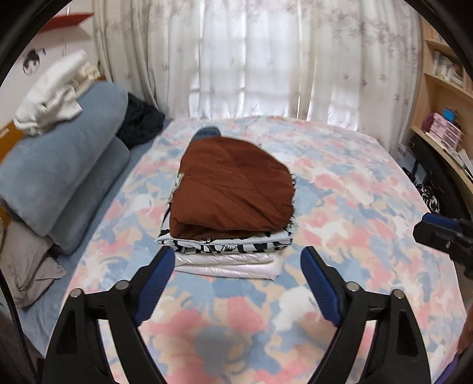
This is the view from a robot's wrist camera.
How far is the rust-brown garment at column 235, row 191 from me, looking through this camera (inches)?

14.4 in

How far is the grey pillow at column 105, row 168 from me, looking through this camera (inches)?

23.4 in

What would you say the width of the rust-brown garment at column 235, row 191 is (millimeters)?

241 mm

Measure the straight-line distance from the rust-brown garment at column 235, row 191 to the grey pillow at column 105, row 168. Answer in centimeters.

58.3 cm

